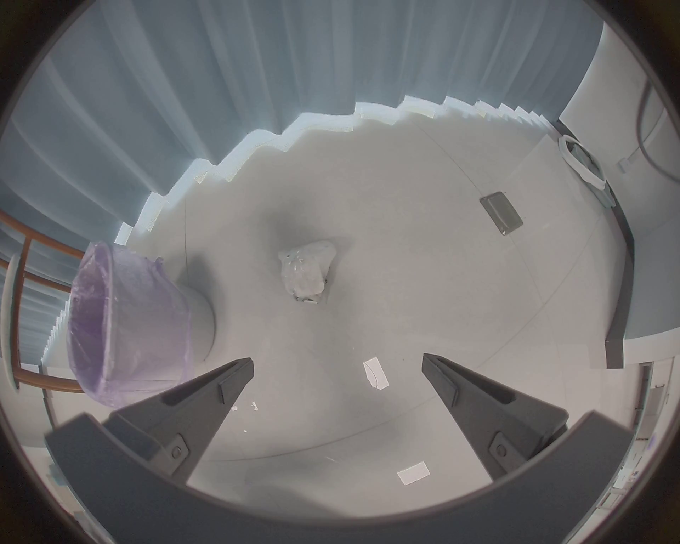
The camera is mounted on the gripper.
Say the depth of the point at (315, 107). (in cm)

43.7

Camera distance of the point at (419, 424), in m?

0.268

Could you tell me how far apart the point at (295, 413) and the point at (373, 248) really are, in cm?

35.8

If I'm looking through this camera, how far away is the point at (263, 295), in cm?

35.1

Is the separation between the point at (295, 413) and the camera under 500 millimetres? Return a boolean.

true

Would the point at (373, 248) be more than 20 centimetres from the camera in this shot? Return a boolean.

true

